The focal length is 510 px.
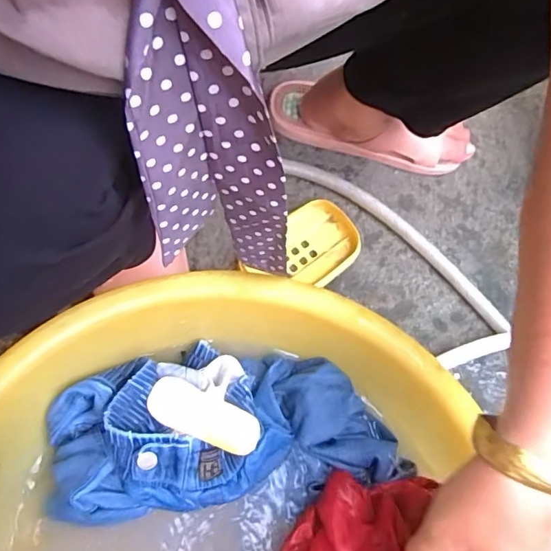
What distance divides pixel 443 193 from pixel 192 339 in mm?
401

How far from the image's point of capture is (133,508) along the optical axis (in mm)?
436

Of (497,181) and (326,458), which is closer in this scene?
(326,458)

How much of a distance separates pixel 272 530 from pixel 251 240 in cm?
26.9

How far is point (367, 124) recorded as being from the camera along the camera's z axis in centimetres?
61.2

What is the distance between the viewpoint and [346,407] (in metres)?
0.438

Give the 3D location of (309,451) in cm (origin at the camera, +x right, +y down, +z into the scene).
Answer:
(3.1, 15.9, 44.8)

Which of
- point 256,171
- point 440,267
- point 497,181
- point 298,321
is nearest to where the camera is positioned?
point 256,171

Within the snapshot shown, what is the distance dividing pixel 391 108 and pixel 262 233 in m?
0.305

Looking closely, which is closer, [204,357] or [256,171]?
[256,171]

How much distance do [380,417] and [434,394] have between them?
77 mm

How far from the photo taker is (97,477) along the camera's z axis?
420 millimetres

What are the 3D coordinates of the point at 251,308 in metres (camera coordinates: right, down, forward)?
(-0.022, 0.031, 0.454)

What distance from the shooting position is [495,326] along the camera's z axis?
24.07 inches

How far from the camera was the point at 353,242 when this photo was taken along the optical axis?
61.8 cm

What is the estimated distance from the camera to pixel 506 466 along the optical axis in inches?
10.23

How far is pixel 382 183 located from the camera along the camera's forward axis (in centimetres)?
67.8

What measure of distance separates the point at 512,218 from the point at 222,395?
47.9 centimetres

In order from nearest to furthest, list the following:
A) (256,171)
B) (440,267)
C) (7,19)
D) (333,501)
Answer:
(7,19) → (256,171) → (333,501) → (440,267)

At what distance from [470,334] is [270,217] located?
411mm

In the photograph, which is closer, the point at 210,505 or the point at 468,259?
the point at 210,505

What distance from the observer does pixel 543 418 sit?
25.5 centimetres

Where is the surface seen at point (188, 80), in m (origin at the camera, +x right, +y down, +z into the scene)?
(-0.035, -0.077, 0.206)
